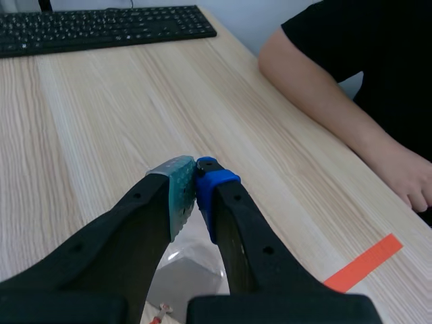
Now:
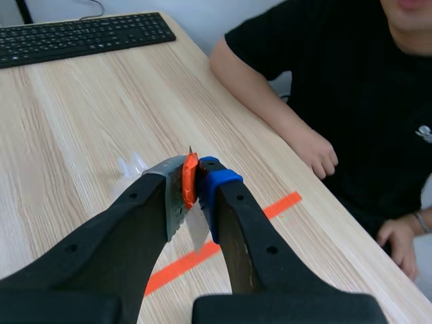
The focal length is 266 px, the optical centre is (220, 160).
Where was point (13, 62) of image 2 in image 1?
[21, 51]
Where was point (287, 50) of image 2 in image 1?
[370, 43]
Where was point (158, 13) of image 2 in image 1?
[195, 6]
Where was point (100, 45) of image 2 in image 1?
[128, 37]
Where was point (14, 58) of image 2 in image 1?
[23, 46]
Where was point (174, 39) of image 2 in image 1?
[215, 35]
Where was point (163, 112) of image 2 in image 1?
[205, 118]
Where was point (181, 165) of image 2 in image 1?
on the gripper
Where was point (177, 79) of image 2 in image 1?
[221, 79]
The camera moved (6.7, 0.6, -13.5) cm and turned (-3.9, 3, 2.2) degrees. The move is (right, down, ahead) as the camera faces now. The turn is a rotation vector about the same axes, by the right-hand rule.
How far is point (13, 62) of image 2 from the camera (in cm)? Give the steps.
Same point in image 1: (21, 51)
Lens distortion: small
Without the rotation = (21, 51) rotated by (3.9, -3, -2.2) degrees = (-13, 33)
Shift in y = 33 - 62 = -29 px
Pixels from centre = 33 - 160 = -127 px
Depth = (focal length * move down - pixels from centre * move ahead) / shift = (266 * 0.6 - (-127) * (-13.5)) / (-29) = (159.6 - 1714.5) / (-29) = -1554.9 / (-29) = 53.6 cm
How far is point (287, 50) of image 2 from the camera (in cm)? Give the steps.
Same point in image 1: (370, 43)
Lens distortion: small
Without the rotation = (370, 43) rotated by (3.9, -3, -2.2) degrees = (352, 19)
Shift in x = 352 - 287 = 65 px
Pixels from centre = 352 - 220 = 132 px
Depth = (focal length * move right - pixels from centre * move ahead) / shift = (266 * 6.7 - 132 * (-13.5)) / 65 = (1782.2 - (-1782)) / 65 = 3564.2 / 65 = 54.8 cm
